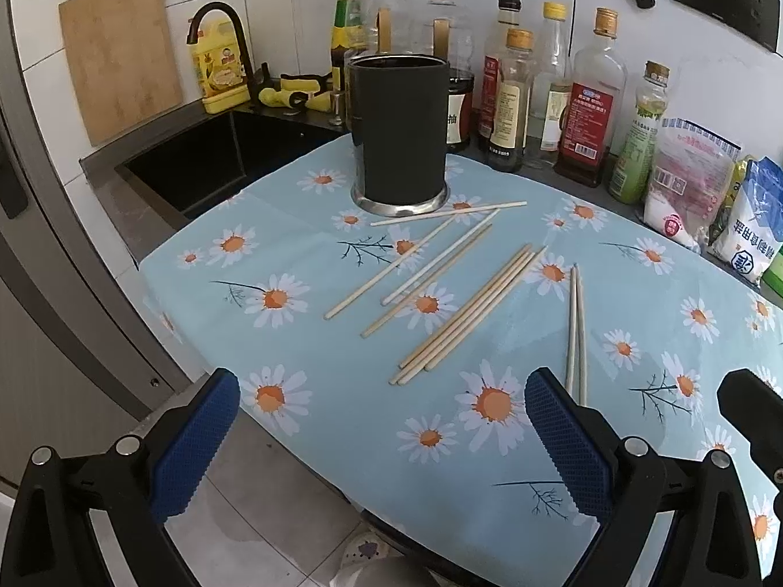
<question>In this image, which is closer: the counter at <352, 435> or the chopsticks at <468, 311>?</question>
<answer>counter</answer>
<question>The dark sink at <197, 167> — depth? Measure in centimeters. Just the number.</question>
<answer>75.4</answer>
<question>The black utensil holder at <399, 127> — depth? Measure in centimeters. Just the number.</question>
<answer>33.1</answer>
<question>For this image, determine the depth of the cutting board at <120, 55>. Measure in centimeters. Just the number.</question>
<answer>50.6</answer>
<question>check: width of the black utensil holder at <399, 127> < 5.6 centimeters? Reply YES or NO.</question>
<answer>NO.</answer>
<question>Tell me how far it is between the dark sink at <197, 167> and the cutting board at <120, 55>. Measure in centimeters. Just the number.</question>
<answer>35.3</answer>
